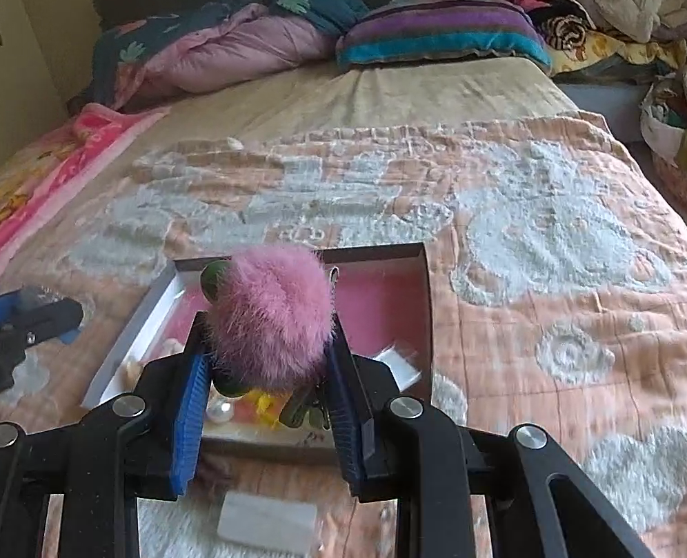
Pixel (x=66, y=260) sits 600 mm from the camera.
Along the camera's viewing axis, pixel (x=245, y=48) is 1210 mm out.
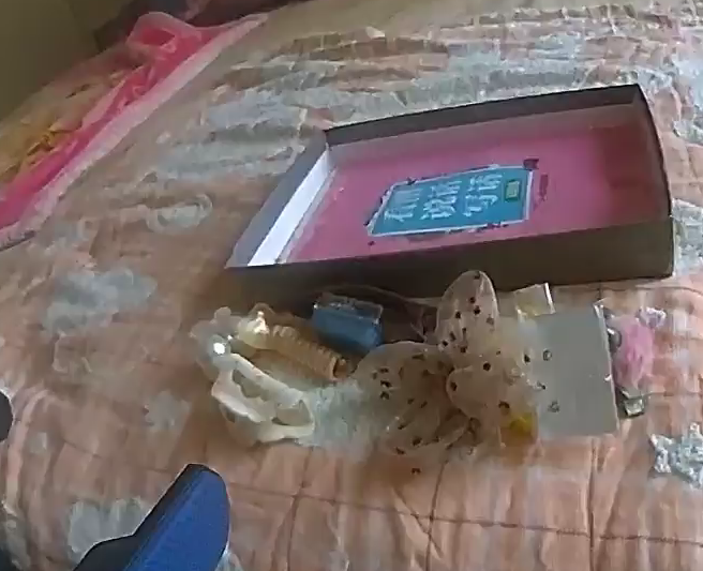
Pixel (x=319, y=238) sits 532 mm from the camera.
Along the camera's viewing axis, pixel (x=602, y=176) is 472 mm out.
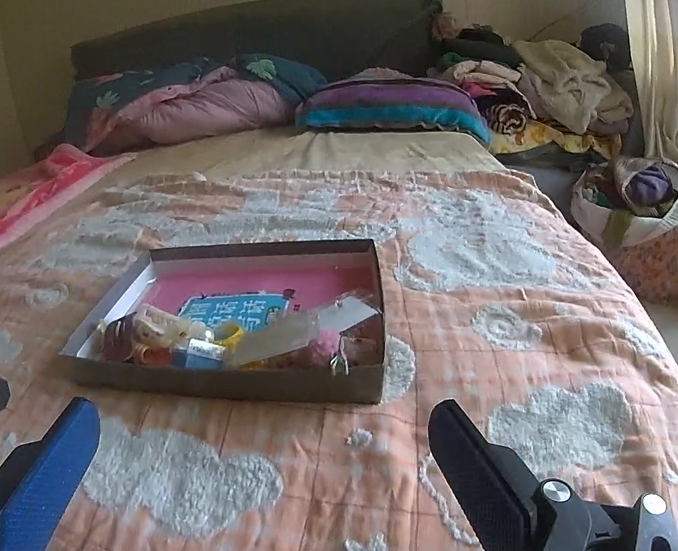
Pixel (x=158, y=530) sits 221 mm from the camera.
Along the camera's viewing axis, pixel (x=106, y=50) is 1899 mm out.
